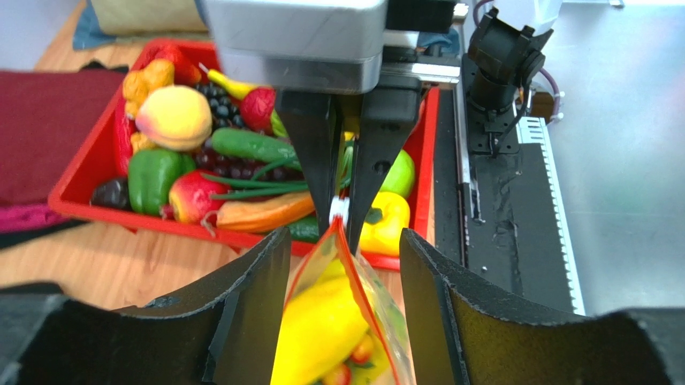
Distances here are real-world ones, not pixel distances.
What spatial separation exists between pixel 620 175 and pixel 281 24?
1.822 ft

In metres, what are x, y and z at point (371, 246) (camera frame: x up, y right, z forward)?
(-0.051, 0.024, 0.355)

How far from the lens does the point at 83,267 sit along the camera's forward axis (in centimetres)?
44.3

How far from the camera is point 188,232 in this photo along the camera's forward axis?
0.38 metres

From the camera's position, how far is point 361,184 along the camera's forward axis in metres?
0.18

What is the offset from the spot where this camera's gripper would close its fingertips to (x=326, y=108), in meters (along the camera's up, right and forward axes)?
(0.054, -0.007, -0.011)

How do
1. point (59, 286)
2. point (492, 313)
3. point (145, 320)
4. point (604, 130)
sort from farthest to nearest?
point (604, 130) → point (59, 286) → point (492, 313) → point (145, 320)

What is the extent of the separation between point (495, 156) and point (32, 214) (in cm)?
61.2

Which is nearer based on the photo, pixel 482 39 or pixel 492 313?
pixel 492 313

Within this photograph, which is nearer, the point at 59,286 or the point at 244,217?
the point at 244,217

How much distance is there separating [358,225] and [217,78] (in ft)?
1.38

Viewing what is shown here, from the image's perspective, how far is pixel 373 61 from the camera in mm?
84

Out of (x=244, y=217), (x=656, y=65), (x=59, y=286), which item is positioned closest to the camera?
(x=244, y=217)

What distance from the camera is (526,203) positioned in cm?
45.6

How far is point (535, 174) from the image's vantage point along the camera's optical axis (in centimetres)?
47.6

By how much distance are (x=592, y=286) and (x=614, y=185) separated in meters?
0.15

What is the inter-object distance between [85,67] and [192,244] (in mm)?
386

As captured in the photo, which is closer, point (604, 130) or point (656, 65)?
point (604, 130)

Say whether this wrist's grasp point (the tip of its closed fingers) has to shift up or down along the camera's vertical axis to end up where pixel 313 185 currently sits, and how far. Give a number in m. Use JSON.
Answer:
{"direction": "up", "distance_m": 0.024}

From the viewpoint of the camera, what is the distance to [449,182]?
489 mm

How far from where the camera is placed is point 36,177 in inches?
17.67

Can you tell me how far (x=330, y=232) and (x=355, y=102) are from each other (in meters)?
0.07

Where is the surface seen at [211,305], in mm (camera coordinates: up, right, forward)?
(-23, -29, 73)

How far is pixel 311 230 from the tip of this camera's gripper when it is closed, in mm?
265

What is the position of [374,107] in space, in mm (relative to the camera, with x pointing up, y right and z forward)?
(35, 11, 138)

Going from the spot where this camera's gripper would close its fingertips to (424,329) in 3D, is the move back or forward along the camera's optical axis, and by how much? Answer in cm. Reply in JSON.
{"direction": "back", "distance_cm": 4.7}

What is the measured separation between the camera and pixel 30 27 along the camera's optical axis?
24.53 inches
